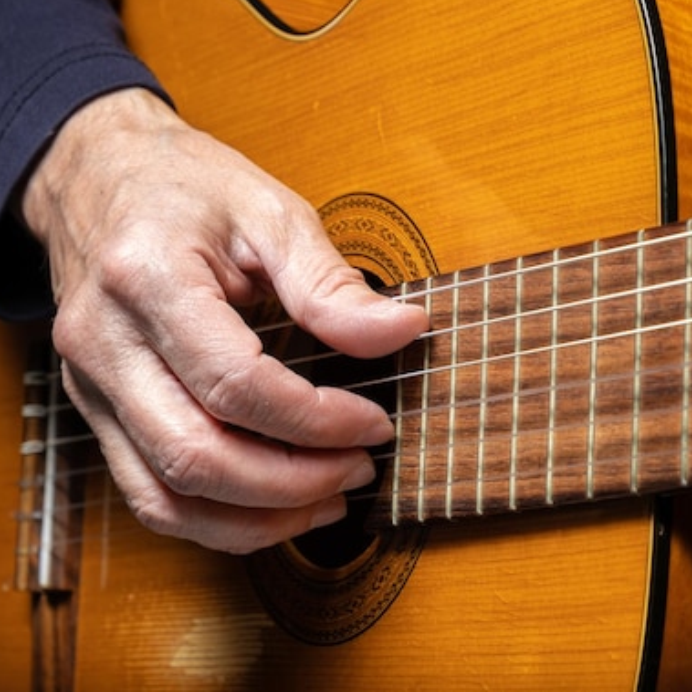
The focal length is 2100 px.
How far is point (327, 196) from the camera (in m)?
0.583
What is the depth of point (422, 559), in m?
0.525
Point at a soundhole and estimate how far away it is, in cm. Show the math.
Location: (347, 552)
Edges: (325, 643), (377, 198)
Span in pixels = √((377 - 325)² + (643 - 198)²) = 448 px
True span ≈ 11.8 cm
Depth = focal length · true span / span in pixels = 2100 · 11.8 / 448 = 55.3 cm
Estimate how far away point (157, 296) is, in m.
0.534
